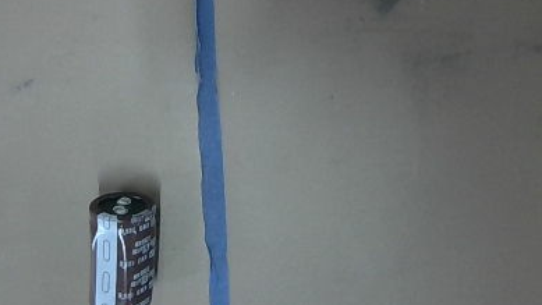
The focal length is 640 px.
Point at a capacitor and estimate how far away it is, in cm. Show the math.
Pixel: (124, 219)
Endpoints: (92, 255), (158, 255)
Apparent span = 158 − 92 = 66 px
Real span ≈ 3.0 cm
Depth = focal length × real span ÷ apparent span = 640 × 3.0 ÷ 66 = 29.1 cm
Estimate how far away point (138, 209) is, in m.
0.293
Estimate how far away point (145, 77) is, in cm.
29.5
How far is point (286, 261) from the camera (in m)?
0.315
